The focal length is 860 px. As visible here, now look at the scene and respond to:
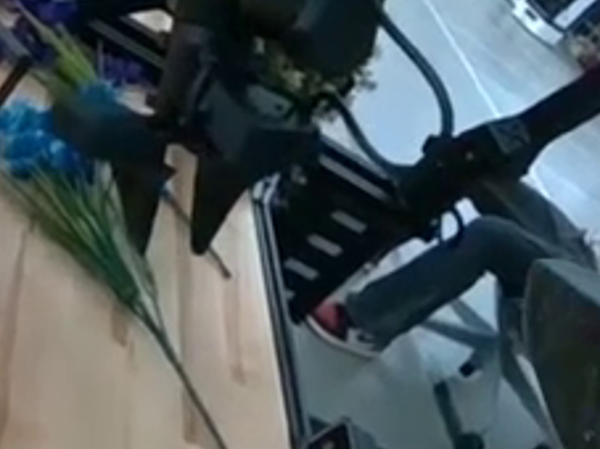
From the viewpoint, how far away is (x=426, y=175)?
102.3 cm

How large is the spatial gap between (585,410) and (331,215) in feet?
2.947

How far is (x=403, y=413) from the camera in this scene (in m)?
2.482

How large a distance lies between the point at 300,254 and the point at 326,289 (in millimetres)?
67

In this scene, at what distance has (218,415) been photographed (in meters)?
0.591

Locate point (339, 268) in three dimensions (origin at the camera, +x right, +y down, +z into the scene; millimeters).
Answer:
(43, 50, 1047)

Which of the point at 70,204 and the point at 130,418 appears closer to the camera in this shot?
the point at 130,418

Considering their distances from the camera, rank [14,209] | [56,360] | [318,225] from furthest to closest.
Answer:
[318,225] → [14,209] → [56,360]

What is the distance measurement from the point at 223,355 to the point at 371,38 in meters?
0.265

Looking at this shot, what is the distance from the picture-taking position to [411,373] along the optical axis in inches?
104.53

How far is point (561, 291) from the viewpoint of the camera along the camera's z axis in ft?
0.344

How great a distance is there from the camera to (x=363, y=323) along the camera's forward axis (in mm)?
2493

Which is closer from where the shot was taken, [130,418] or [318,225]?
[130,418]

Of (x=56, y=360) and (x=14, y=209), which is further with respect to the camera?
(x=14, y=209)

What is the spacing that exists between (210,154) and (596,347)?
482 mm

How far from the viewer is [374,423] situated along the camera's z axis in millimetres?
2350

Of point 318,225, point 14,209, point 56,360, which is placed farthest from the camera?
point 318,225

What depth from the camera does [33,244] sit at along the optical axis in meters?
0.575

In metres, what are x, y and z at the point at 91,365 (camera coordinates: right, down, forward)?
(-0.133, 0.089, 0.538)

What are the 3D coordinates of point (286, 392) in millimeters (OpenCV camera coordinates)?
(-13, 125, 664)

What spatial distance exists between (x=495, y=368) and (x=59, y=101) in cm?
245.6

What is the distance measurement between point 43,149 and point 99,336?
155mm

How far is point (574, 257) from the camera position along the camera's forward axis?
2467mm
